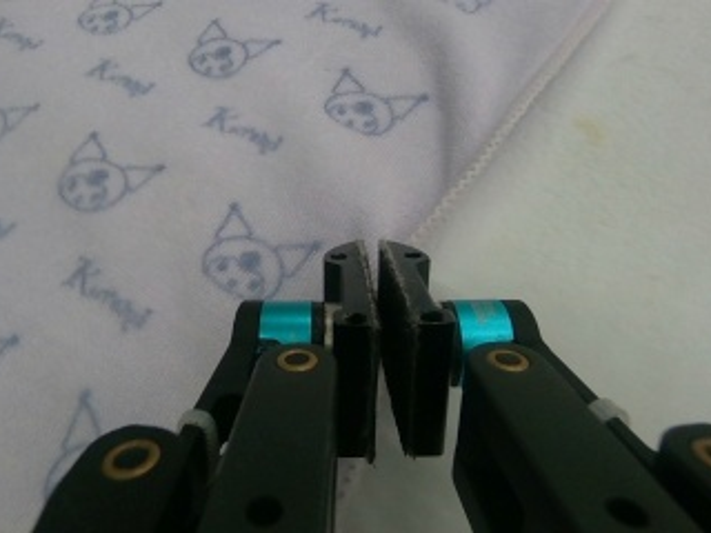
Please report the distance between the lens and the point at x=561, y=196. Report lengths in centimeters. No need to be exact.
13 centimeters
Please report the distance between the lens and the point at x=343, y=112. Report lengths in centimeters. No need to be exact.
15 centimeters
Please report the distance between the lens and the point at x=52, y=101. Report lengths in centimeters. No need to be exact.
17 centimeters
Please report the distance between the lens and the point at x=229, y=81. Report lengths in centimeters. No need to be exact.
16 centimeters
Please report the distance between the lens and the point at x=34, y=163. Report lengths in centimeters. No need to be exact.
16 centimeters
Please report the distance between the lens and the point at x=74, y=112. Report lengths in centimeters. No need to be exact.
17 centimeters
